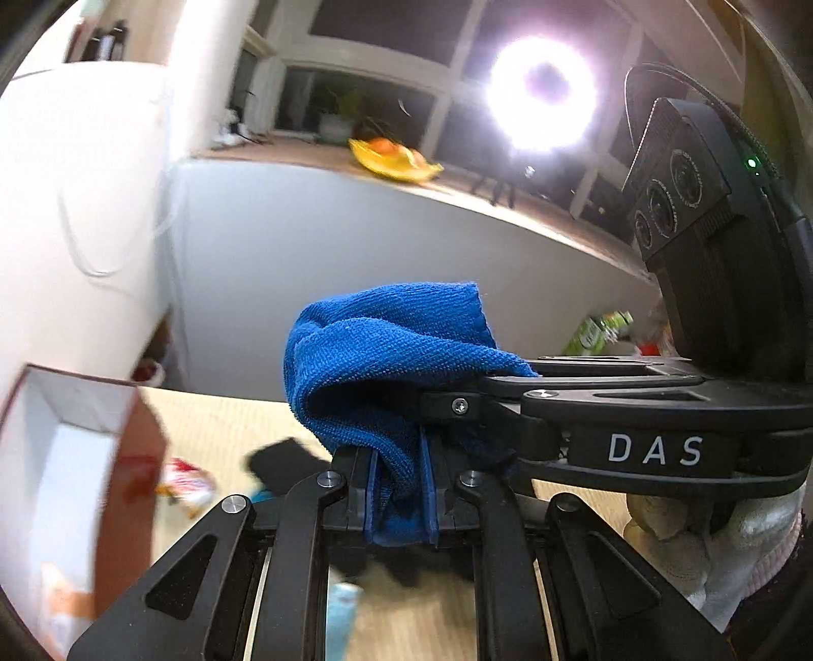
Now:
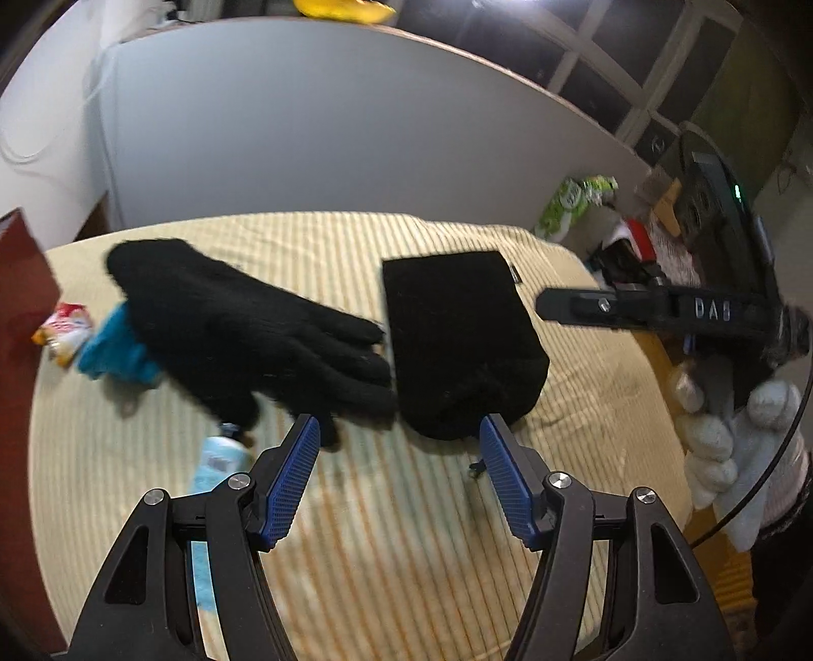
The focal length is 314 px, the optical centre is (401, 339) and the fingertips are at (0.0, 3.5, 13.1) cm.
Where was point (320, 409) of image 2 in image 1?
[408, 564]
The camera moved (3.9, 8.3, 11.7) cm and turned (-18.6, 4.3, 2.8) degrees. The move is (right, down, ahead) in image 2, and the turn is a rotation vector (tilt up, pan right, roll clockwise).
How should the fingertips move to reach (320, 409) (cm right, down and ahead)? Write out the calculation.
In image 1: (408, 564)
Lens distortion: too large to triangulate
Depth by eye ≈ 16.1 cm
Right of the camera ≈ -4.3 cm
Down from the camera ≈ 3.7 cm
Offset = (right, down, depth) − fingertips = (-4.3, 3.7, 16.1) − (0.0, 3.5, 13.1) = (-4.3, 0.2, 3.0) cm
Is that point where the fingertips would close? no
